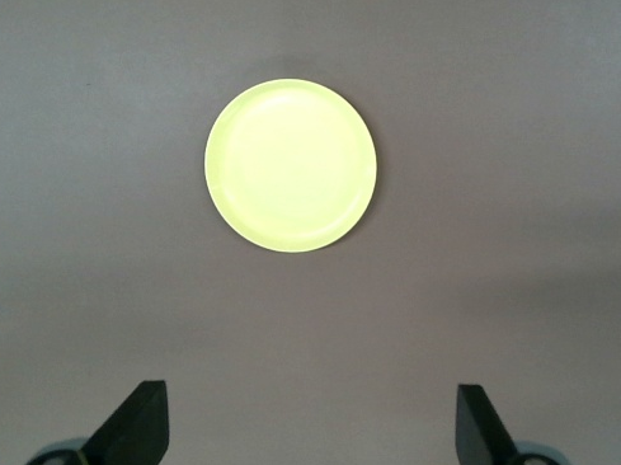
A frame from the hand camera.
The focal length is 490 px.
Q: Report the horizontal and vertical correction that brings the gripper in line with the yellow plate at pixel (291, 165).
a: 50 mm right and 73 mm down
b: 50 mm right and 73 mm up
c: 50 mm left and 73 mm down
d: 50 mm left and 73 mm up
A: d: 50 mm left and 73 mm up
Q: What's the approach-axis offset to the yellow plate from the fingertips?
a: 389 mm
b: 826 mm
A: a: 389 mm
